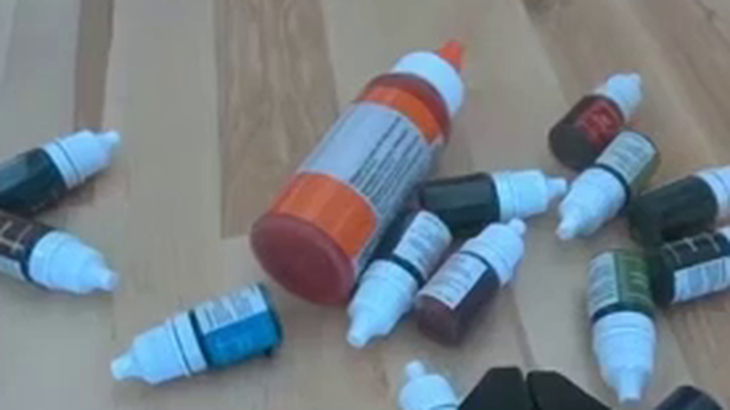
1. If a scanner bar swept this photo starting at its right side, which would it pass over sooner, the small food coloring vial located at [19, 247] or the larger red-orange bottle located at [342, 199]?
A) the larger red-orange bottle
B) the small food coloring vial
A
2. In the camera image, is it false that the larger red-orange bottle located at [342, 199] isn't on the small food coloring vial located at [19, 247]'s right?
A) no
B) yes
B
